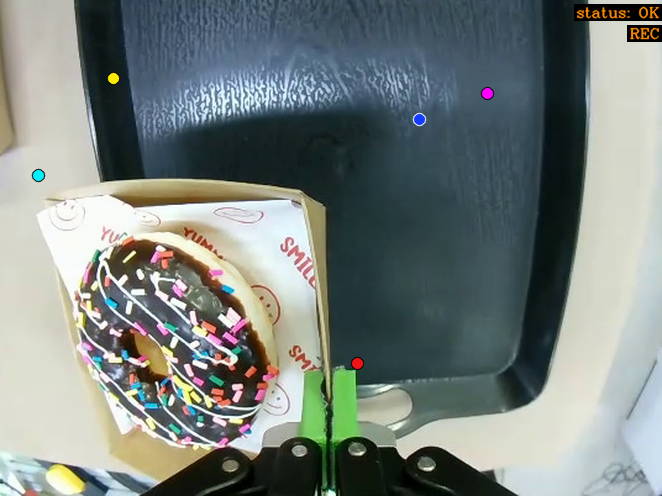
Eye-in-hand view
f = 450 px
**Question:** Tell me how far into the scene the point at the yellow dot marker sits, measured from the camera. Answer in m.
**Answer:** 0.230

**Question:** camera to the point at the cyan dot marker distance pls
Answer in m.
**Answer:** 0.265

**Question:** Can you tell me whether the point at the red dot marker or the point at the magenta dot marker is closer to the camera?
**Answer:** point at the magenta dot marker

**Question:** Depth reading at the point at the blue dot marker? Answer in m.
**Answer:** 0.248

